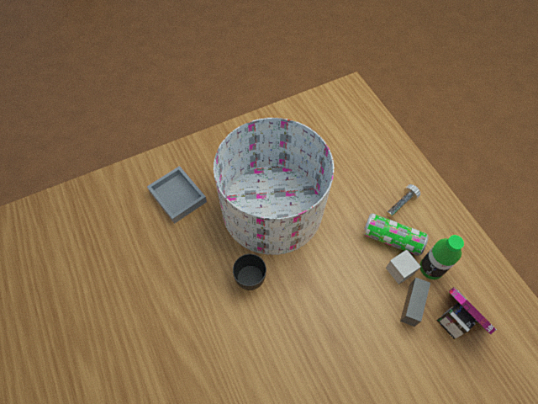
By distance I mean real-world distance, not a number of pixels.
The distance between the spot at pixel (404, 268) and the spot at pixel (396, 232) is 8 centimetres.
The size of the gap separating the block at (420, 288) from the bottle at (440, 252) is 3 centimetres.
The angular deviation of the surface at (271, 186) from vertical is 90°.
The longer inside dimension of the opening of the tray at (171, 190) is 10 centimetres.
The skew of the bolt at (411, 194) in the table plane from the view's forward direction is 46°.
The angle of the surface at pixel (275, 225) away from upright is 0°.
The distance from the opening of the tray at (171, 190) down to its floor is 2 centimetres.
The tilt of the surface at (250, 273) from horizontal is 0°.
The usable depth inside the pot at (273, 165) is 18 centimetres.
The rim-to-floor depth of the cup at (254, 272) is 5 centimetres.
